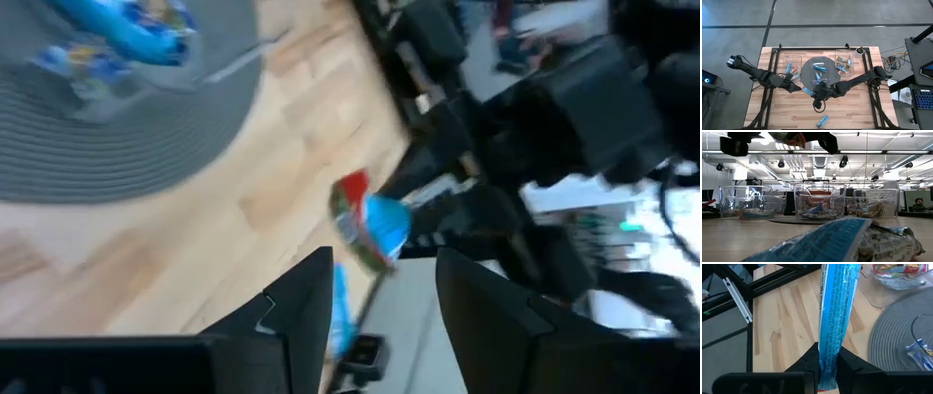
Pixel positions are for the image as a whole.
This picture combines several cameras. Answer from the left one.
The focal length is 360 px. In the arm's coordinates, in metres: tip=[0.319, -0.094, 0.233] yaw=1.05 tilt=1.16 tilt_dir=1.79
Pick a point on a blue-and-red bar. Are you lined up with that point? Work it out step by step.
Blue-and-red bar: pixel (370, 228)
Where the gripper would land if it went straight down: (61, 289)
Gap right in the picture ~ 0.036 m
Gap up in the picture ~ 0.022 m
Picture right, in the arm's axes = (cos(yaw), sin(yaw)) = (cos(1.05), sin(1.05)) = (0.498, 0.867)
Picture up, in the arm's axes = (-sin(yaw), cos(yaw)) = (-0.867, 0.498)
Move = gap right * picture right + gap up * picture up = 0.036 * (0.498, 0.867) + 0.022 * (-0.867, 0.498) = (-0.001, 0.042) m
Goal = tip + move = (0.319, -0.094) + (-0.001, 0.042) = (0.318, -0.052) m
Distance to move = sqrt((-0.001)**2 + 0.042**2) = 0.042 m
Lined up (within 0.02 m)? 0.042 >= 0.02, so no
